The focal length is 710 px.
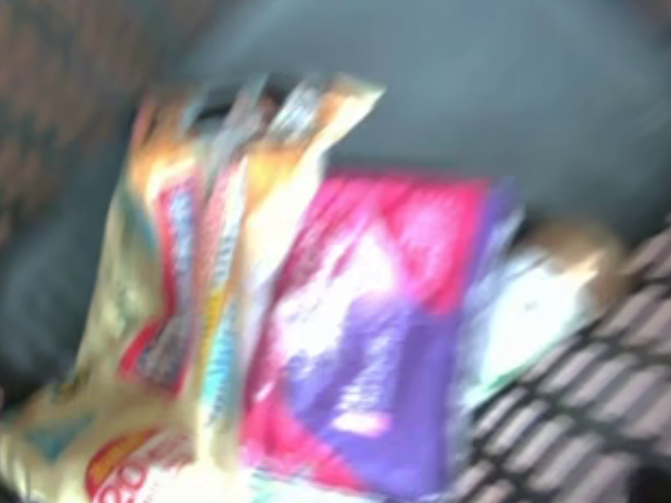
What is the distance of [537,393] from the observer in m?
0.33

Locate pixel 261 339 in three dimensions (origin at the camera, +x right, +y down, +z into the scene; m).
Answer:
(-0.030, 0.035, 0.277)

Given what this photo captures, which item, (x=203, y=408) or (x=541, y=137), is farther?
(x=541, y=137)

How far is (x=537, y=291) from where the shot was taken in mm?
324

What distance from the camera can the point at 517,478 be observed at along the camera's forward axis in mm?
292

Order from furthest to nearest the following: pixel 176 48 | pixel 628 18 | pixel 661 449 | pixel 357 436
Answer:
pixel 628 18 > pixel 176 48 > pixel 357 436 > pixel 661 449

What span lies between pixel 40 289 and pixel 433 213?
207mm

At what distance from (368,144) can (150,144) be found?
0.423 feet

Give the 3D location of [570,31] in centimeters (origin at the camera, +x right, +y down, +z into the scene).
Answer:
(12.3, -11.7, 38.3)

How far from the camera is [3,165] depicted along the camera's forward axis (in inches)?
11.39

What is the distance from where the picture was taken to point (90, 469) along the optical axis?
0.25 metres

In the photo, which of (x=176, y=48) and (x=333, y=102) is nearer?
(x=333, y=102)

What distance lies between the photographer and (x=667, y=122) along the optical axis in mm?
381

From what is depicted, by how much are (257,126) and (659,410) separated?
0.588 ft

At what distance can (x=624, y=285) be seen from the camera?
337 mm

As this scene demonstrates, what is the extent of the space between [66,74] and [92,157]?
76 millimetres

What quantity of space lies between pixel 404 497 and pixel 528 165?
195 mm

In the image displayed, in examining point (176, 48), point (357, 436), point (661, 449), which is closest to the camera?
point (661, 449)

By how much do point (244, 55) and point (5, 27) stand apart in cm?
16.0

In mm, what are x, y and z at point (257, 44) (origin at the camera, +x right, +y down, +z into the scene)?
(-42, -110, 373)

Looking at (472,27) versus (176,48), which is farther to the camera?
(472,27)

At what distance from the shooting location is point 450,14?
38.1 centimetres

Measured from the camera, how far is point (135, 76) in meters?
0.33
